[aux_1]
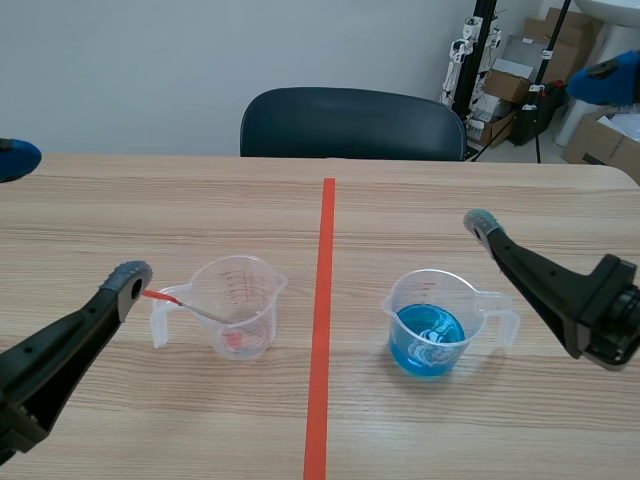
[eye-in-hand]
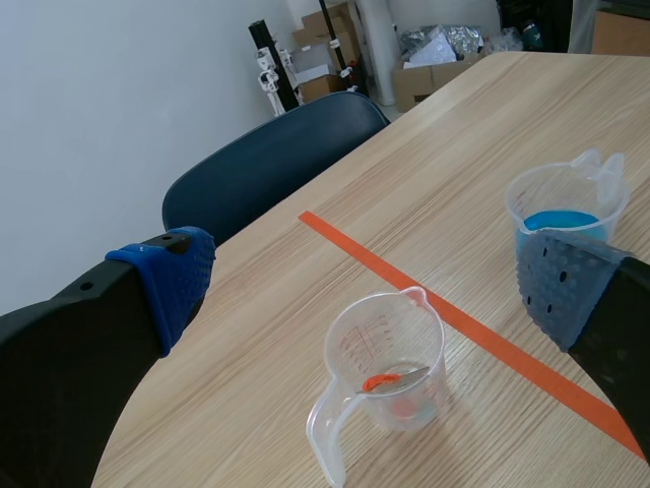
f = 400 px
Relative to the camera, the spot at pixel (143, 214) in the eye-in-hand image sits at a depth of one hundred eighteen centimetres.
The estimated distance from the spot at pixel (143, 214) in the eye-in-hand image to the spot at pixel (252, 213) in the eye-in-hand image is sixty-three centimetres.
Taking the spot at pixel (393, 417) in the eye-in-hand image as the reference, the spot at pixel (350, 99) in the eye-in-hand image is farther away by forty-two centimetres.
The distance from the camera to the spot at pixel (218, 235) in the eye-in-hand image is sixty-eight centimetres.
